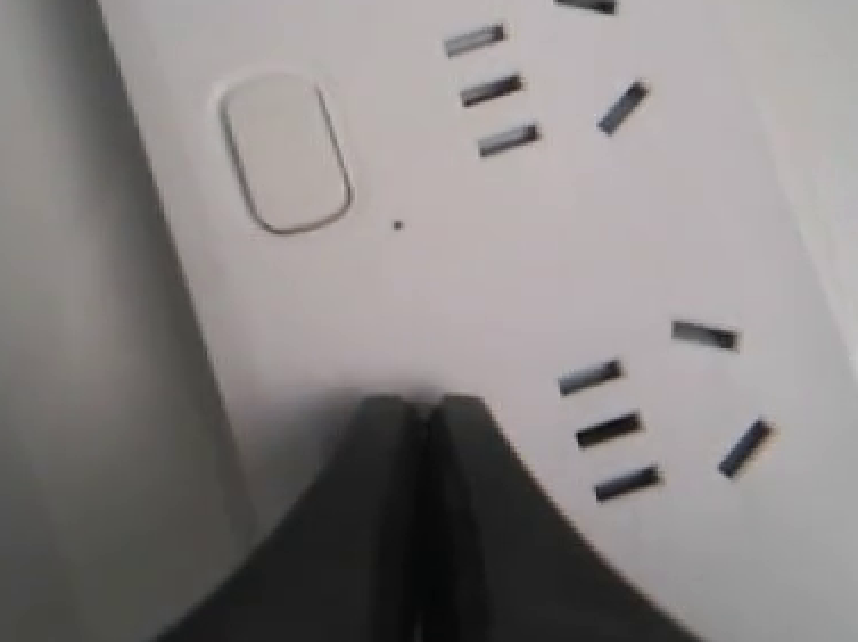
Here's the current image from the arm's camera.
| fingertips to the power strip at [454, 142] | 45 mm |
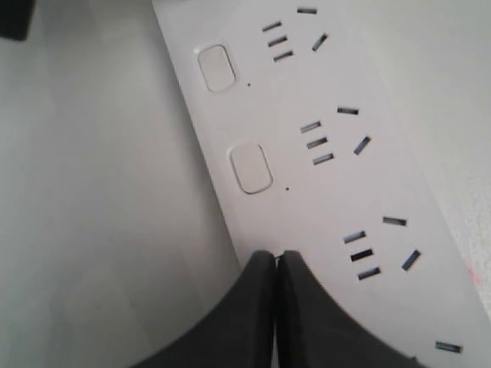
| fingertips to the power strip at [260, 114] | 76 mm |
